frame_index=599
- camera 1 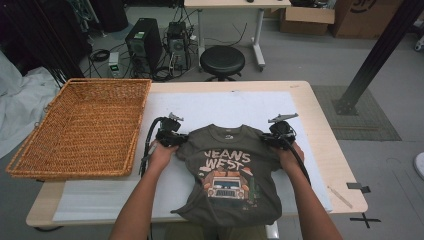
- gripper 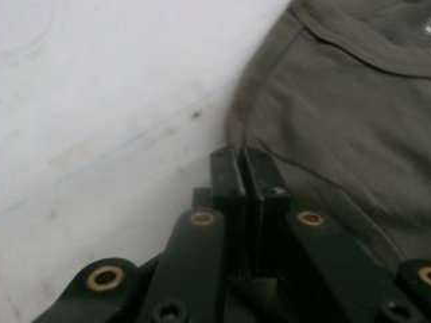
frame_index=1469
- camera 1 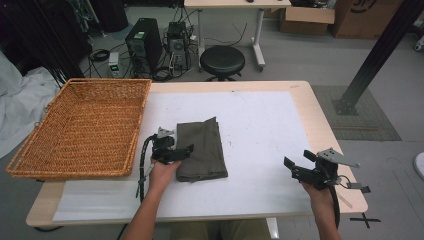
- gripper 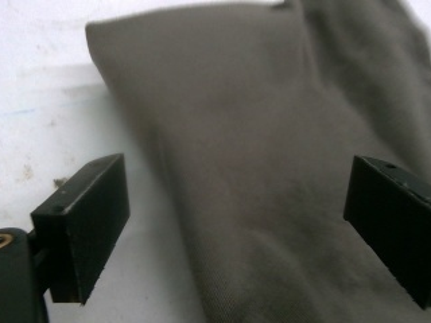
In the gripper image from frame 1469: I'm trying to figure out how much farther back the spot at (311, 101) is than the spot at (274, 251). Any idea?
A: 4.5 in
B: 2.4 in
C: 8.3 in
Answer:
B
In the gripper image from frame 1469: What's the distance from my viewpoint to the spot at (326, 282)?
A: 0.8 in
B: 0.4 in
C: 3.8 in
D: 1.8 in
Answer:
C
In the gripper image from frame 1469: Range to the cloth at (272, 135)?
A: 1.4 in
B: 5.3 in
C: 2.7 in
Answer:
B
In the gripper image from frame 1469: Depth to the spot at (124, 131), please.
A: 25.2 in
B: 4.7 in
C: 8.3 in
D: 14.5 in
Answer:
B
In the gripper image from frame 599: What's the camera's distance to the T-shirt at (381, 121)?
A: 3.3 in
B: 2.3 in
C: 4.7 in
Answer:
C
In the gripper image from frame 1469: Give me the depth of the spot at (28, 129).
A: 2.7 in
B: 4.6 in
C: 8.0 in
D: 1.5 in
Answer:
B
